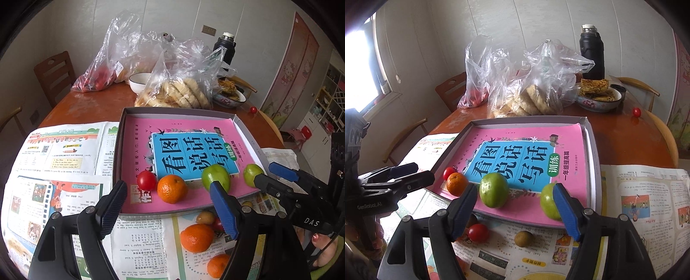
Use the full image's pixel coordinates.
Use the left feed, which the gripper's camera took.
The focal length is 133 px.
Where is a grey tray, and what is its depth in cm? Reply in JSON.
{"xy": [120, 138], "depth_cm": 23.6}
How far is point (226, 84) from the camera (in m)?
0.458
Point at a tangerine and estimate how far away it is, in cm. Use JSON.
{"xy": [171, 189], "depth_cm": 16.7}
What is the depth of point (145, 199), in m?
0.182
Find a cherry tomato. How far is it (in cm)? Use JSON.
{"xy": [146, 180], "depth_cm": 17.7}
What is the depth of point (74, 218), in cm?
6.1
